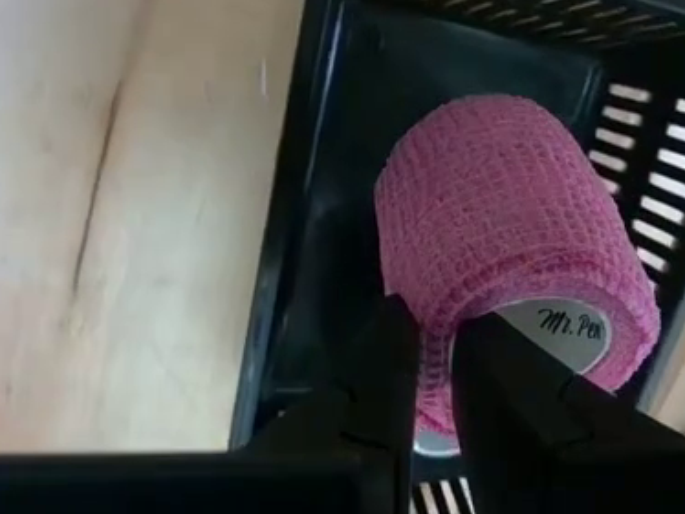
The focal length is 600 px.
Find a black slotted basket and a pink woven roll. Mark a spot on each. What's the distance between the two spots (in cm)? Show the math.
Black slotted basket: at (453, 11), depth: about 15.8 cm
Pink woven roll: at (502, 233), depth: about 9.8 cm
Difference across the image: about 5.8 cm
Depth difference = 15.8 - 9.8 = 6.0 cm
Total distance = sqrt(difference across the image^2 + depth difference^2) = sqrt(5.8^2 + 6.0^2) = 8.3 cm
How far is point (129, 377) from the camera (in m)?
0.186
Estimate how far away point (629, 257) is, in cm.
10.2
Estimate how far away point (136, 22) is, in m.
0.151
